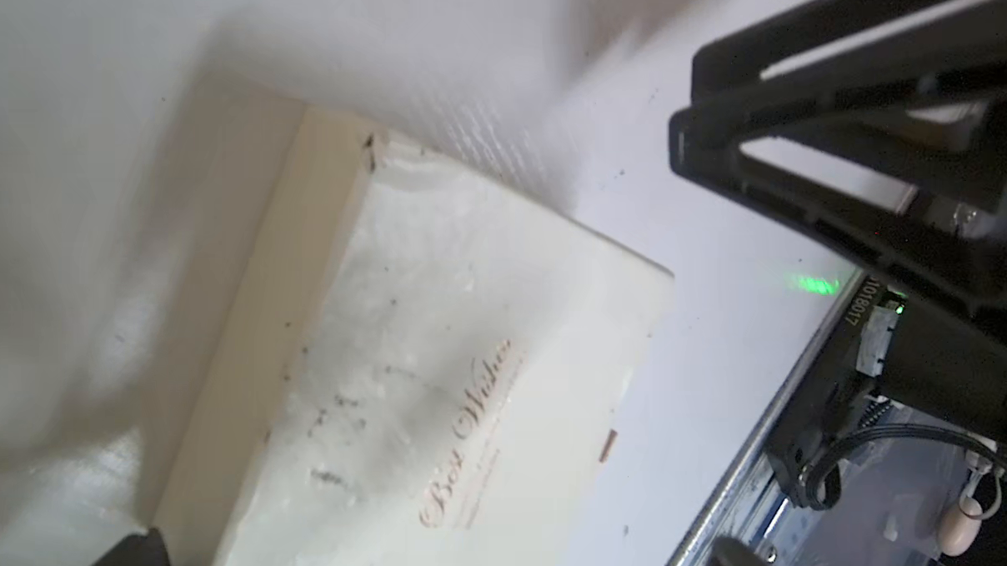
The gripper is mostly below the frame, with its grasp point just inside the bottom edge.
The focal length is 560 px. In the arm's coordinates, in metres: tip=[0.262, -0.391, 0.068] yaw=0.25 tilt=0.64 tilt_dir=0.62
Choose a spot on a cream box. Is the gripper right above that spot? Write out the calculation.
Cream box: at (415, 374)
Where the gripper would land: (376, 496)
Gap right in the image ~ 0.009 m
Gap up in the image ~ 0.023 m
Image right, in the arm's axes = (cos(yaw), sin(yaw)) = (cos(0.25), sin(0.25)) = (0.969, 0.247)
Image up, in the arm's axes = (-sin(yaw), cos(yaw)) = (-0.247, 0.969)
Move = gap right * image right + gap up * image up = 0.009 * (0.969, 0.247) + 0.023 * (-0.247, 0.969) = (0.003, 0.025) m
Goal = tip + move = (0.262, -0.391) + (0.003, 0.025) = (0.265, -0.366) m
Length of the move = sqrt(0.003**2 + 0.025**2) = 0.025 m
Lined up (within 0.02 m)? 0.025 >= 0.02, so no
